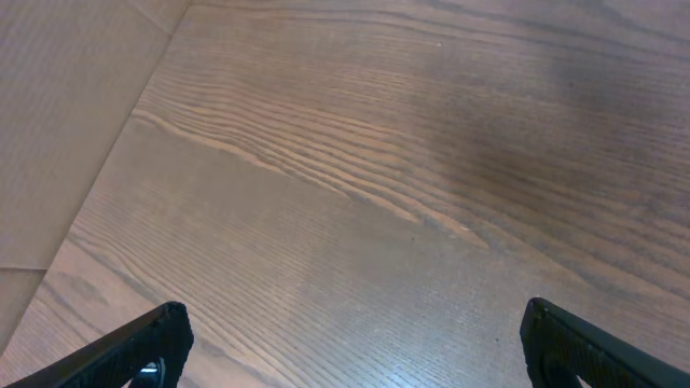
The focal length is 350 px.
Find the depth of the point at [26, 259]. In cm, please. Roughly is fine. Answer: It's 46 cm away.
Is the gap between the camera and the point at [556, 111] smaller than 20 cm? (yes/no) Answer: No.
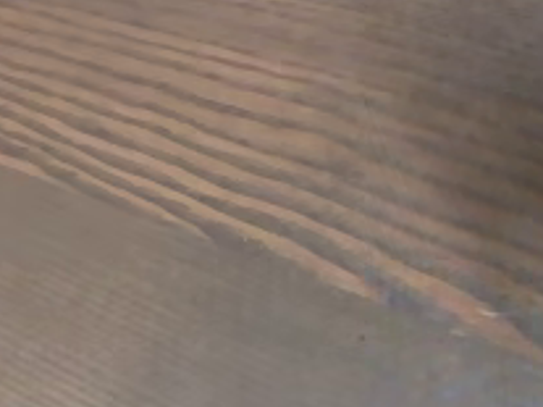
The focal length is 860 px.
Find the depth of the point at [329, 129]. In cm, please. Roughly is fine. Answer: It's 34 cm away.
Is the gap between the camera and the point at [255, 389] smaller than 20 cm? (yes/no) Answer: No.
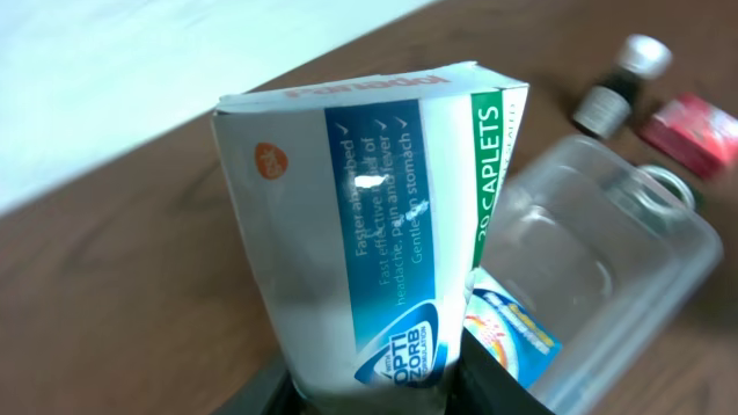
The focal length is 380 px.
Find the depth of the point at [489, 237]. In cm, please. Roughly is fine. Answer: It's 37 cm away.
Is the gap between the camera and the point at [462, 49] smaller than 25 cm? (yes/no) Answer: No.
